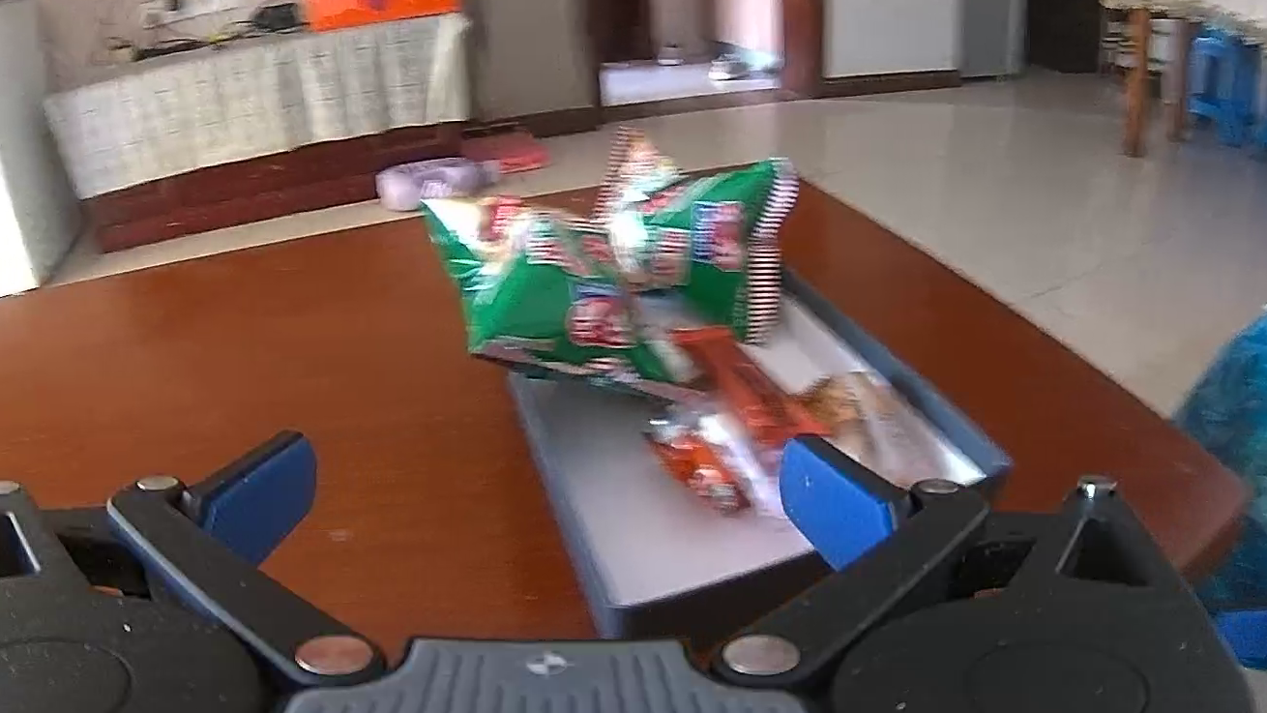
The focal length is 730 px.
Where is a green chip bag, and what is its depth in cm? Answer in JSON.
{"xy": [693, 234], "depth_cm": 41.6}
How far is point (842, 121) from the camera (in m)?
2.535
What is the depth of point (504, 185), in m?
2.070
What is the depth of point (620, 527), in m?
0.289
